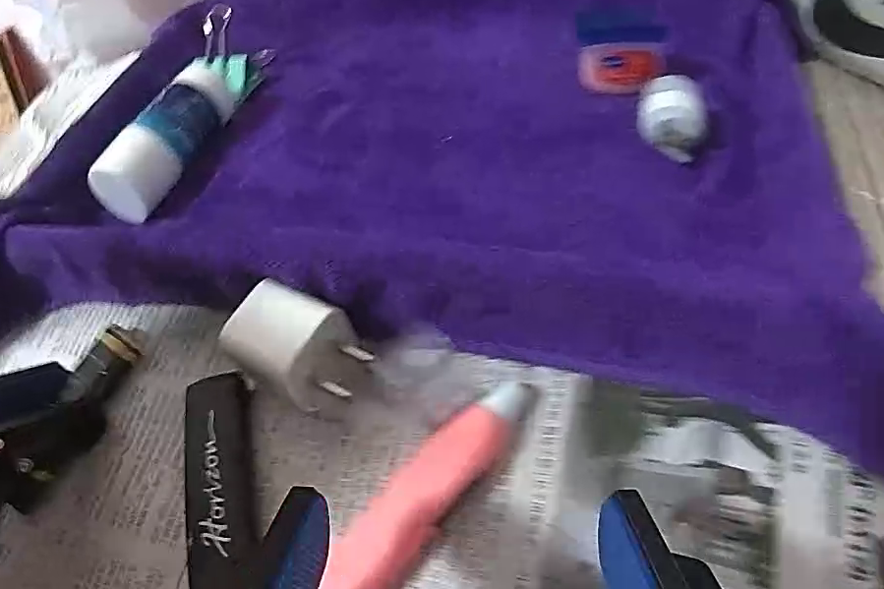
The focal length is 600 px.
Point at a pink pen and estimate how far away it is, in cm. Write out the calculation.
Position in the image: (388, 537)
Edge pixels: (380, 490), (436, 533)
Span in pixels = sqrt((436 - 380)^2 + (533 - 490)^2) = 71 px
Actual span ≈ 1.8 cm
Depth = focal length * actual span / span in pixels = 600 * 1.8 / 71 = 15.2 cm
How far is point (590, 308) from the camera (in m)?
0.15
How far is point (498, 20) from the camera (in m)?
0.28
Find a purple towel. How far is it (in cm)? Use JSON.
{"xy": [427, 164], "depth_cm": 22.6}
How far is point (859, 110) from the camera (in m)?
0.22
